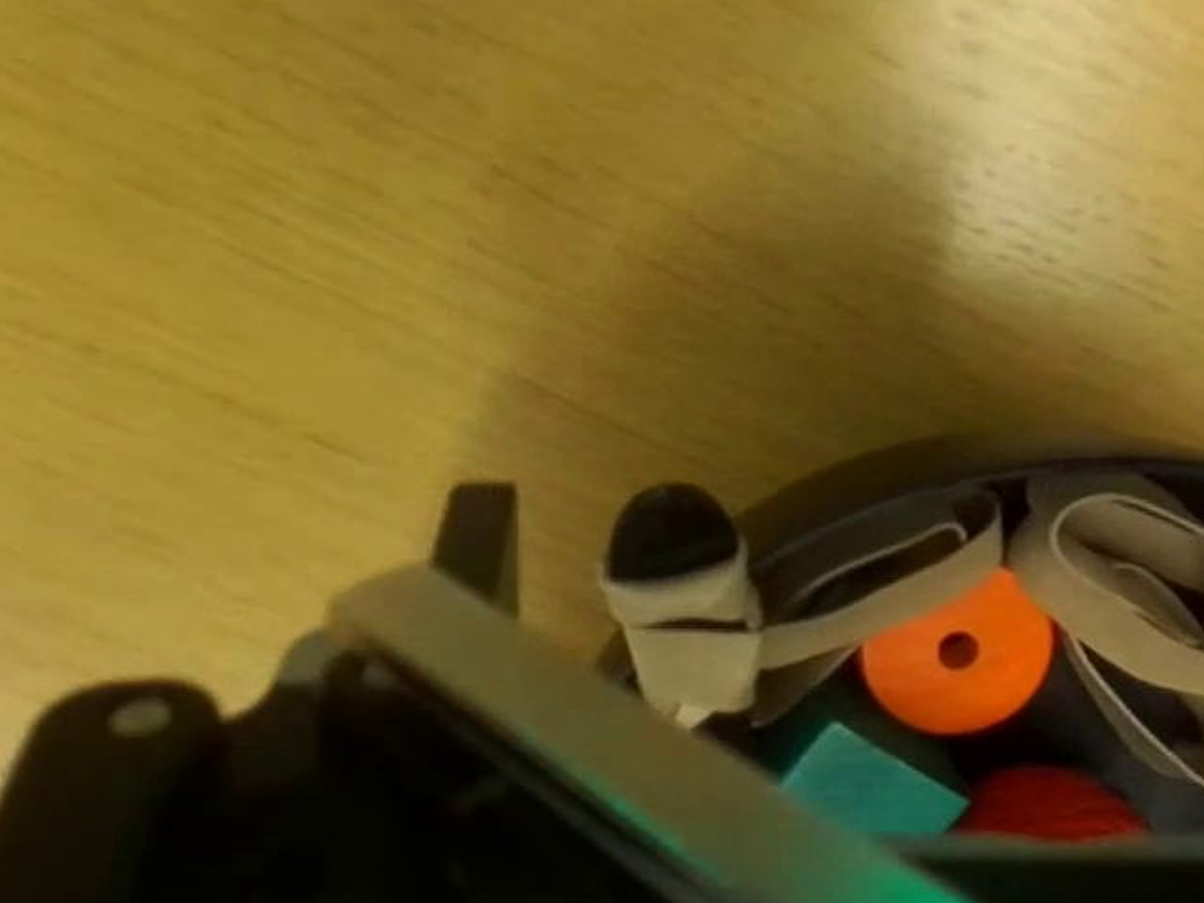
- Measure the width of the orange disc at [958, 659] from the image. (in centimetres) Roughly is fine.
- 3 centimetres.
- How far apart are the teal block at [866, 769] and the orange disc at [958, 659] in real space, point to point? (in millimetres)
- 25 millimetres.
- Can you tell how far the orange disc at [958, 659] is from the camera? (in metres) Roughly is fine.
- 0.24 metres.
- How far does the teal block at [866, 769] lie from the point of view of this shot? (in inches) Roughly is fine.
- 9 inches.
